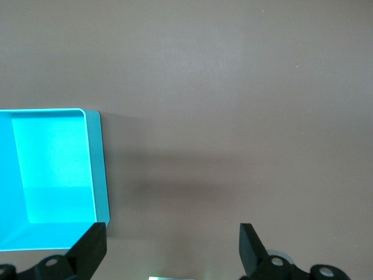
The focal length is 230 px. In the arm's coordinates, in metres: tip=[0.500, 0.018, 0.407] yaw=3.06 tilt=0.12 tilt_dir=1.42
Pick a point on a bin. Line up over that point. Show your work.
Bin: at (98, 169)
Going straight down, the gripper lands at: (185, 132)
Gap right in the picture: about -0.206 m
Gap up in the picture: about -0.076 m
Picture right, in the arm's axes = (cos(yaw), sin(yaw)) = (cos(3.06), sin(3.06)) = (-0.997, 0.082)
Picture up, in the arm's axes = (-sin(yaw), cos(yaw)) = (-0.082, -0.997)
Move = gap right * picture right + gap up * picture up = -0.206 * (-0.997, 0.082) + (-0.076) * (-0.082, -0.997) = (0.212, 0.059) m
New position = tip + move = (0.500, 0.018) + (0.212, 0.059) = (0.712, 0.077) m
Length of the move = sqrt(0.212^2 + 0.059^2) = 0.220 m
Lined up to begin with (within 0.02 m)? 0.220 >= 0.02, so no
